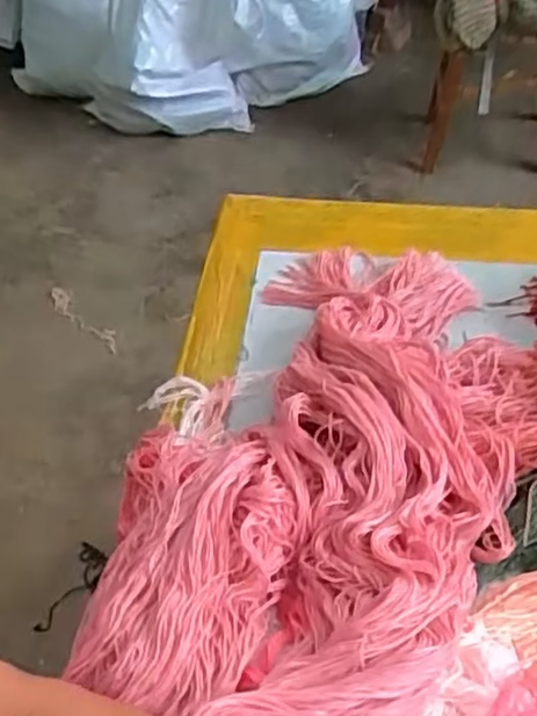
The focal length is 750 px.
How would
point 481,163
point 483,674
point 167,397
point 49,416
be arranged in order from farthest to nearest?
point 481,163
point 49,416
point 167,397
point 483,674

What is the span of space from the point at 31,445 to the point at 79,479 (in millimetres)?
129

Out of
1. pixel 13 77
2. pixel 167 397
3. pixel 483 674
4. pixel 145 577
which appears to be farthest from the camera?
pixel 13 77

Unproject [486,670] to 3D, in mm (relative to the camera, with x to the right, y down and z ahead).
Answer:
(120, 171, 400)

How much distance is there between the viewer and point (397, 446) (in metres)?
0.492

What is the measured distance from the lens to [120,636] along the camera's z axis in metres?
0.423

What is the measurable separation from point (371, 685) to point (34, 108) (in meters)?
2.155

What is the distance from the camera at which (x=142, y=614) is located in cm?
43.2

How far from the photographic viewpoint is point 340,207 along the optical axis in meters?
0.742

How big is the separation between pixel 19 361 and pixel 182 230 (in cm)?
48.2

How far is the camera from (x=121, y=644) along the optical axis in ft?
1.382

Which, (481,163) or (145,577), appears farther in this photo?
(481,163)

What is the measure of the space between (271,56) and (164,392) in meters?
1.660

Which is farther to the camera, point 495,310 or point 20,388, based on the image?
point 20,388

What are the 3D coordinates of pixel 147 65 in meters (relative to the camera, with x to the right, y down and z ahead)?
(-0.276, -0.662, 1.787)

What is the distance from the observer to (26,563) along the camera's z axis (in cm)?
127.2

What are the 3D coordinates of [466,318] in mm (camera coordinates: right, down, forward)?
(167, -32, 643)

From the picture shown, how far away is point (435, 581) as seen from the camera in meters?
0.425

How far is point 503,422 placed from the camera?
1.785 ft

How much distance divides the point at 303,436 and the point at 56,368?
1157mm

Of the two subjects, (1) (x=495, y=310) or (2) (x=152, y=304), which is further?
(2) (x=152, y=304)

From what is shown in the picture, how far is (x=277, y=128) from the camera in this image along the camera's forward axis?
2.019 m

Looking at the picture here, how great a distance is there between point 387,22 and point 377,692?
7.403ft
